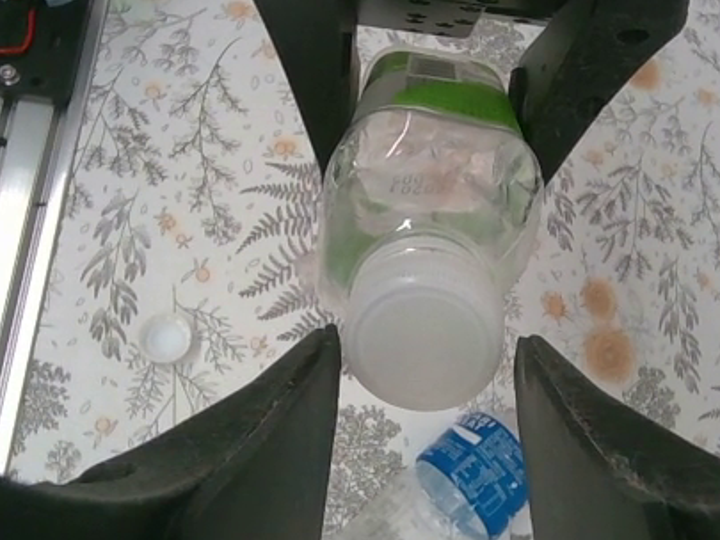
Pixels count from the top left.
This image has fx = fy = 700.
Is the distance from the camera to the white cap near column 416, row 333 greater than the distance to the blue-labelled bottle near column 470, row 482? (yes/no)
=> No
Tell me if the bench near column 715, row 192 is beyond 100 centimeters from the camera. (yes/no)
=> No
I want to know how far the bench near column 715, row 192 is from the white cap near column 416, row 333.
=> About 52.1 centimeters
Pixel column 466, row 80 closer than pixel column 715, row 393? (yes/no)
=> Yes
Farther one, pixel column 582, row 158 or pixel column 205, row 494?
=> Pixel column 582, row 158
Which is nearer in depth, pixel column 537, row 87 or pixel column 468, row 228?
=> Pixel column 468, row 228
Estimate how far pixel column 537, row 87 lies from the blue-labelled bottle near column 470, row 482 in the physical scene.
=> About 25.9 centimeters
